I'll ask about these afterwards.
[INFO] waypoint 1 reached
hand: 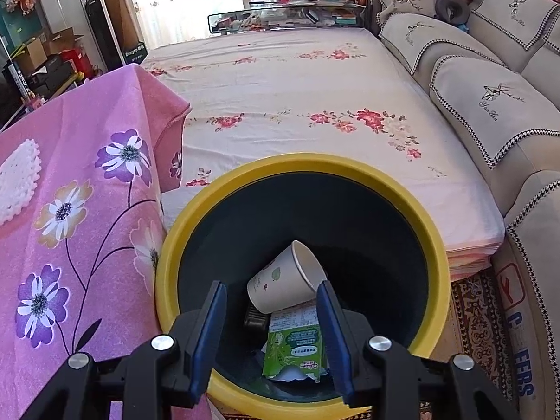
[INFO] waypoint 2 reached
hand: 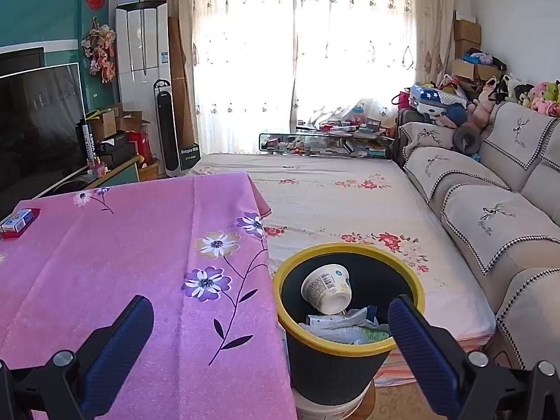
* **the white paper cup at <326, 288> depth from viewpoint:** 468 millimetres
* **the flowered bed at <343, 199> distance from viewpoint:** 1756 millimetres
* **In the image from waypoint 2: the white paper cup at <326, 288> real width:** 88 millimetres
